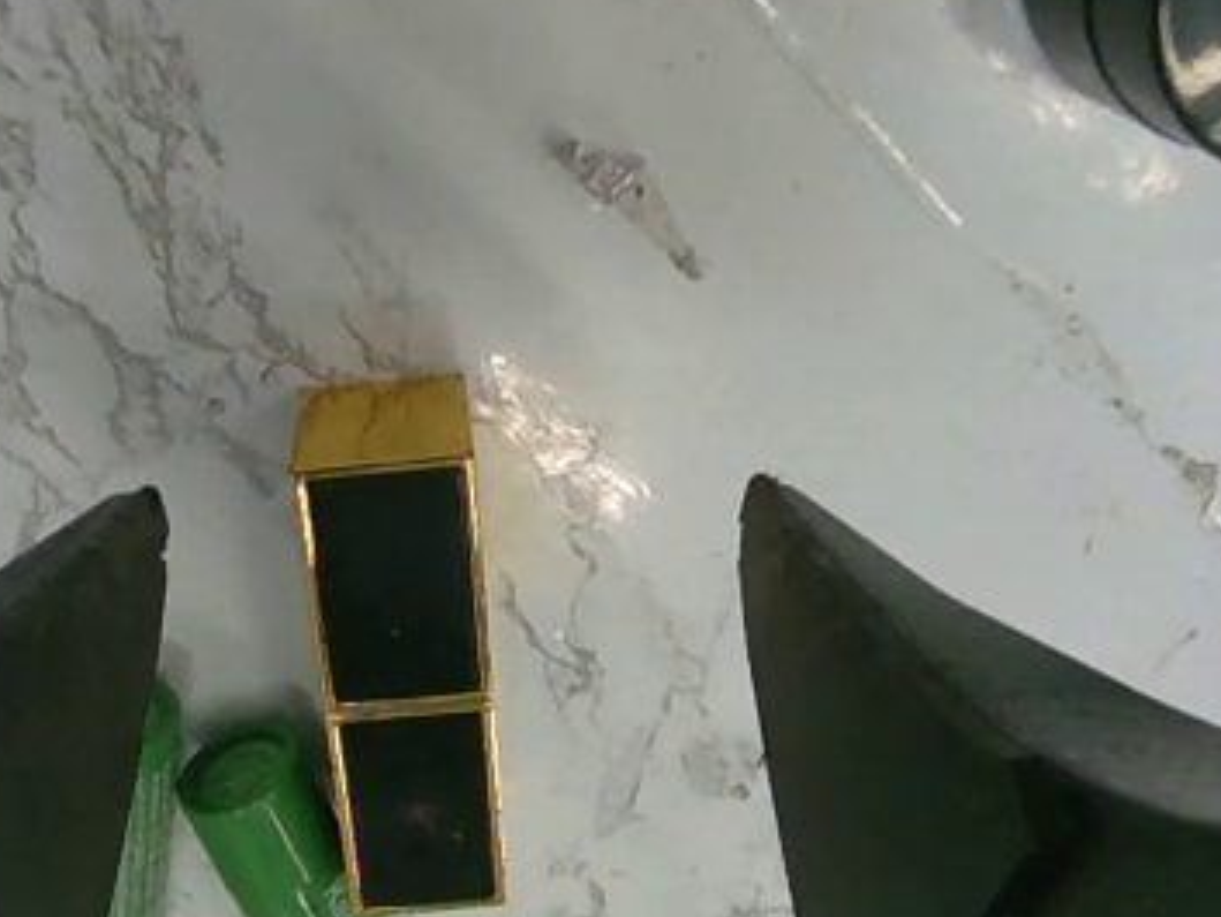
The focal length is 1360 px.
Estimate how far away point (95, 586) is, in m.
0.118
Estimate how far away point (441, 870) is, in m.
0.189
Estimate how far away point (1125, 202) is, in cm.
18.0
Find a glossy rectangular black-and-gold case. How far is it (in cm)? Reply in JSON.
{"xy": [382, 451], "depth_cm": 16.7}
